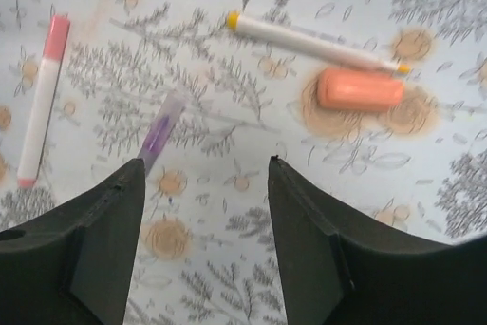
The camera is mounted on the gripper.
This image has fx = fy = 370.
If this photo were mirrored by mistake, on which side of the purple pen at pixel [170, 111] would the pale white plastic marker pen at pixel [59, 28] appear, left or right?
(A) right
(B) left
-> A
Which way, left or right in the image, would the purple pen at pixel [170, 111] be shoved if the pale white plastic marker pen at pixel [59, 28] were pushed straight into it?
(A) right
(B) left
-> A
